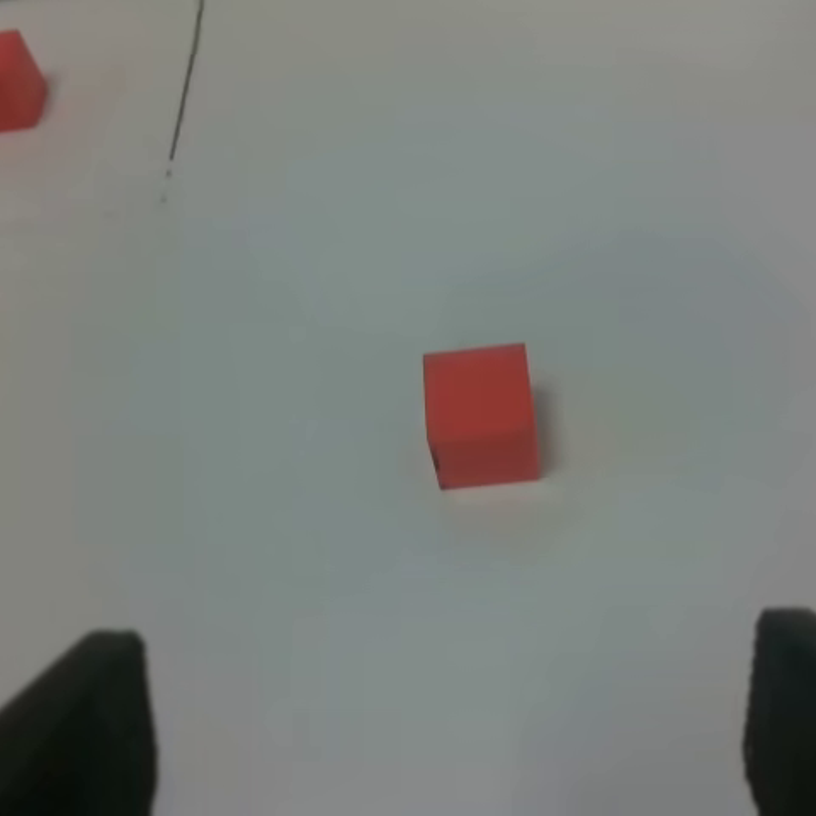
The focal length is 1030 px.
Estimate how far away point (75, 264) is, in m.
0.495
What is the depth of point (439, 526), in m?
0.382
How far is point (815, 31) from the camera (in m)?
0.526
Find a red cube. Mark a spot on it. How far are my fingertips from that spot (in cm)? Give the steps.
Where the fingertips would meet: pixel (426, 667), depth ≈ 12.0 cm
Red cube: pixel (480, 415), depth ≈ 36.3 cm
Ahead = object depth - fingertip depth = 36.3 - 12.0 = 24.3 cm
Right of the fingertips ≈ 2.4 cm
Down from the fingertips ≈ -2.8 cm
Total distance = sqrt(ahead^2 + right^2 + down^2) = sqrt(24.3^2 + 2.4^2 + (-2.8)^2) = 24.6 cm
